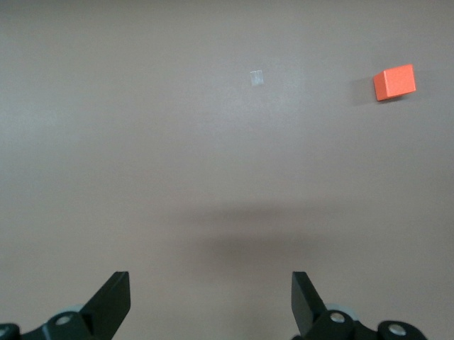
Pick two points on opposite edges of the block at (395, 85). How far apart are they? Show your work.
True span ≈ 5.2 cm
Edge pixels: (391, 68), (398, 95)
Apparent span = √((398 - 391)² + (95 - 68)²) = 28 px
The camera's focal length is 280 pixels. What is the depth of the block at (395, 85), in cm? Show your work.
Distance = focal length · true span / apparent span = 280 · 5.2 / 28 = 52.0 cm
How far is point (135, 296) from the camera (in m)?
0.645
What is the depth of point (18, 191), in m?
0.651
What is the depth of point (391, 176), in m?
0.550
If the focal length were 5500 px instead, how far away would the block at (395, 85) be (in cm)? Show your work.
Distance = focal length · true span / apparent span = 5500 · 5.2 / 28 = 1021.4 cm
